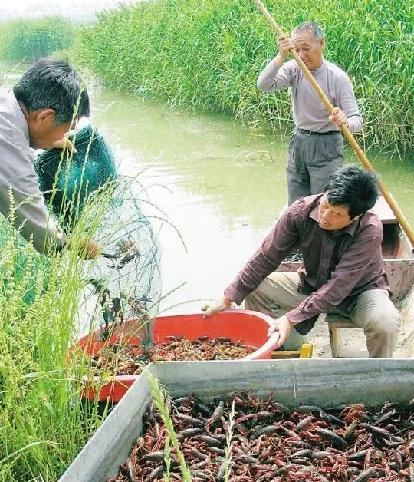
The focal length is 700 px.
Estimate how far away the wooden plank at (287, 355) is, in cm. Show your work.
Opposite edges: (271, 355), (299, 355)
Real size ≈ 16.0 cm
Size in the image = 299 - 271 = 28 px
Distance = focal length × real size / size in the image = 700 × 16.0 / 28 = 400.0 cm
